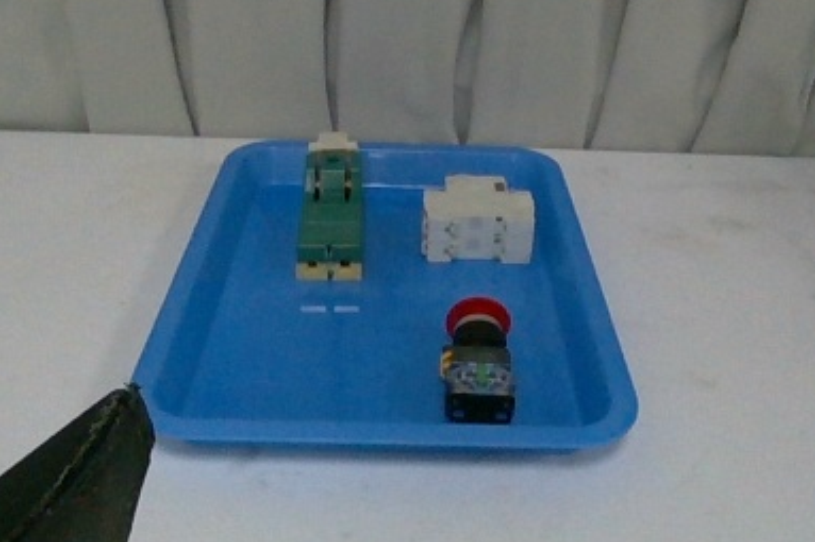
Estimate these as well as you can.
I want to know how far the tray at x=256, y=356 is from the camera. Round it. Somewhere near 50 cm.
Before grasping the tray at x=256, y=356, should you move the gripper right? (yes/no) no
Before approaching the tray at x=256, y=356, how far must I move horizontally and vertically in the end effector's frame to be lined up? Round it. The gripper should go 9 cm left and 25 cm down.
